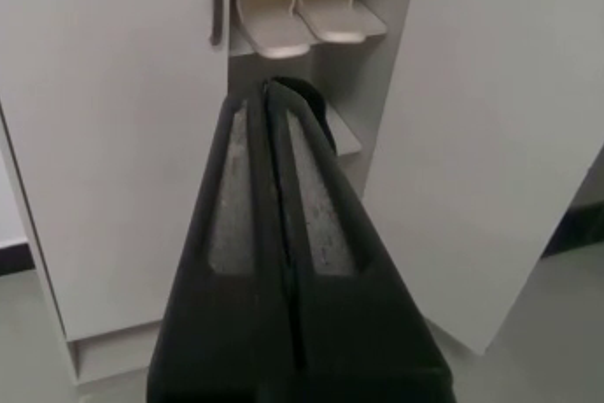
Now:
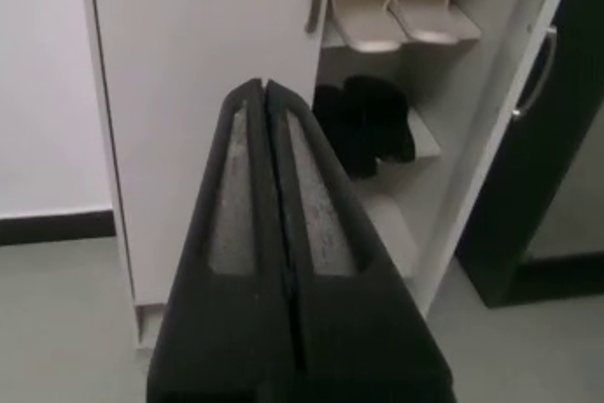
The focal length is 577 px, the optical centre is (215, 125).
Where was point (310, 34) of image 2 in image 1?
[216, 46]
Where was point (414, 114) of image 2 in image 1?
[332, 113]
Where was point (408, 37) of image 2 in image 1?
[317, 39]
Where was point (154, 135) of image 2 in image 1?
[64, 165]
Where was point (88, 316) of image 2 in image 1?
[19, 356]
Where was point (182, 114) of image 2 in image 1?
[91, 141]
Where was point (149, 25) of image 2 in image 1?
[43, 51]
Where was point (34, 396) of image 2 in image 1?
out of view
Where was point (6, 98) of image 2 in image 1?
out of view
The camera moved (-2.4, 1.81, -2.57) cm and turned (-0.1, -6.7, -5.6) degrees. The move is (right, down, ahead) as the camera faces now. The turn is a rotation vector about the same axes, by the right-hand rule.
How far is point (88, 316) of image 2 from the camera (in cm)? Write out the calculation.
Same point in image 1: (19, 356)
Lens distortion: small
Corrected for the turn = (19, 356) rotated by (0.1, 6.7, 5.6) degrees = (71, 331)
Shift in x = 71 - 88 = -17 px
Pixels from centre = 71 - 215 = -144 px
Depth = (focal length × move right - pixels from centre × move ahead) / shift = (577 × (-2.4) - (-144) × (-2.57)) / (-17) = (-1384.8 - 370.08) / (-17) = -1754.88 / (-17) = 103.2 cm
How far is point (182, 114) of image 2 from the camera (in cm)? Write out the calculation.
Same point in image 1: (91, 141)
Lens distortion: small
Corrected for the turn = (91, 141) rotated by (0.1, 6.7, 5.6) degrees = (159, 131)
Shift in x = 159 - 182 = -23 px
Pixels from centre = 159 - 215 = -56 px
Depth = (focal length × move right - pixels from centre × move ahead) / shift = (577 × (-2.4) - (-56) × (-2.57)) / (-23) = (-1384.8 - 143.92) / (-23) = -1528.72 / (-23) = 66.5 cm
